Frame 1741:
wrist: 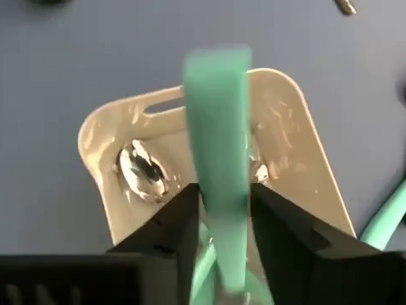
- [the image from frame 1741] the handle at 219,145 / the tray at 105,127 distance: 0.101 m
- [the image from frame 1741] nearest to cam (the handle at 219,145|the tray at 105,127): The handle
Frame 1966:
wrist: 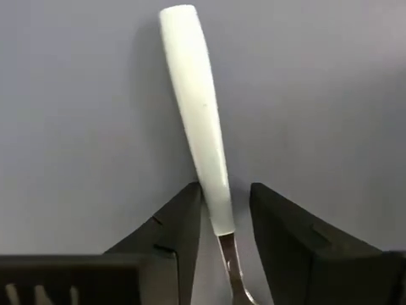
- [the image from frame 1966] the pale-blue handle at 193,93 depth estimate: 0.091 m
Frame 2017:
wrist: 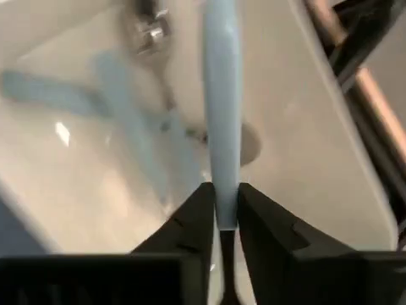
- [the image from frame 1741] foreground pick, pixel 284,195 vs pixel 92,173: Pixel 92,173
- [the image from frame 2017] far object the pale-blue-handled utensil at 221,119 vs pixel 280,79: Pixel 280,79
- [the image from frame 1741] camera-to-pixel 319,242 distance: 0.061 m
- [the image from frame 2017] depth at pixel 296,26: 0.181 m
